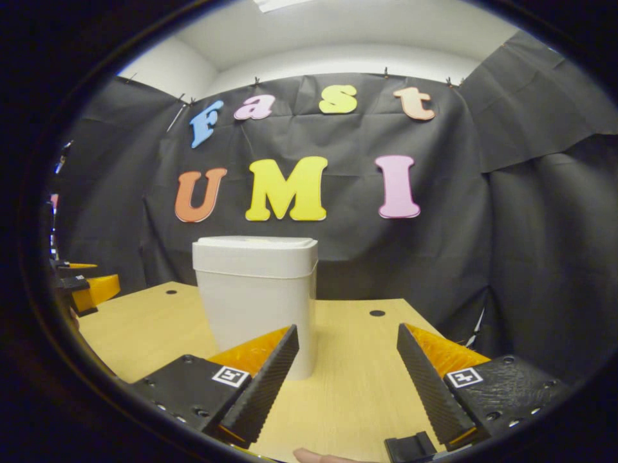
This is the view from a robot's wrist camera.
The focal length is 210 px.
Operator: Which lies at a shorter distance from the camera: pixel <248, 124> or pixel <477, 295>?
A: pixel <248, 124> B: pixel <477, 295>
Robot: B
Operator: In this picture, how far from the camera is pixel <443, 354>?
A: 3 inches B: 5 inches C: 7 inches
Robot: A
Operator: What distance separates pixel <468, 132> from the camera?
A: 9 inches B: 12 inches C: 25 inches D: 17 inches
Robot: C
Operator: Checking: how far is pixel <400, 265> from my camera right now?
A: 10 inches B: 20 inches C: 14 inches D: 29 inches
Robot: D
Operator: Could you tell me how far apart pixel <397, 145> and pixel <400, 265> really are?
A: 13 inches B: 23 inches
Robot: B
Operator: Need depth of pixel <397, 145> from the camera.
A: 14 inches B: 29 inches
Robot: B
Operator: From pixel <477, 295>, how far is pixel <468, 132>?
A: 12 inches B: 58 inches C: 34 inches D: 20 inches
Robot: C
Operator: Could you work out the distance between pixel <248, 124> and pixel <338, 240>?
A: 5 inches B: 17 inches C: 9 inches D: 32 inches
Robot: D
